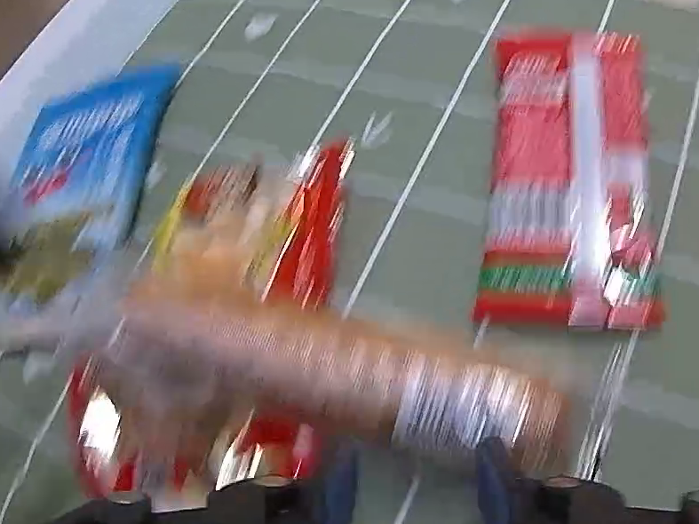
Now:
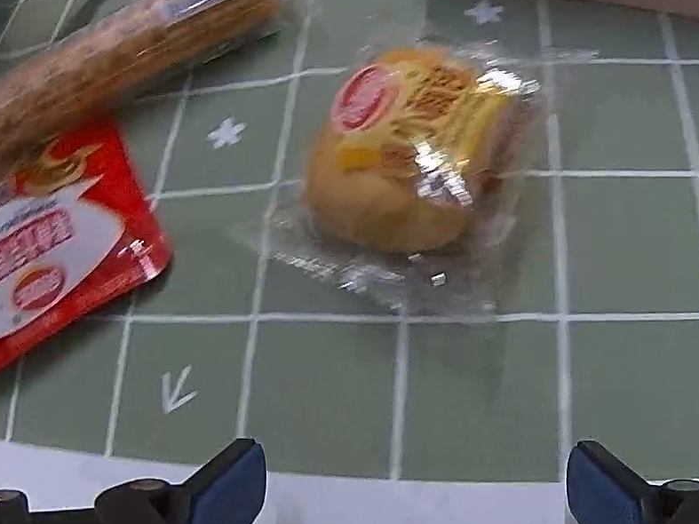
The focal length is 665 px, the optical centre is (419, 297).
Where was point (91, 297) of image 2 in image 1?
out of view
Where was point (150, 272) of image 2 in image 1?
out of view
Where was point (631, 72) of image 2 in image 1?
out of view
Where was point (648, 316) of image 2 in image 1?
out of view
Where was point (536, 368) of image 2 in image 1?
out of view
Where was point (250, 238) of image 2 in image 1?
out of view
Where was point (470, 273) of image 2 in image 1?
out of view
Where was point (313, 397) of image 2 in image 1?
out of view
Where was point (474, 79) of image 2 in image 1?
out of view
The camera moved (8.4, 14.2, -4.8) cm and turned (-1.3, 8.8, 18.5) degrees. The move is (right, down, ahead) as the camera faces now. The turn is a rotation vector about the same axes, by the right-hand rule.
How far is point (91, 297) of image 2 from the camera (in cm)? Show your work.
Match in image 1: out of view, so can't triangulate
Depth by eye ~ 21.1 cm
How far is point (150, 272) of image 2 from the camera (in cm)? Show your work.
Match in image 1: out of view, so can't triangulate
Depth by eye ~ 21.4 cm
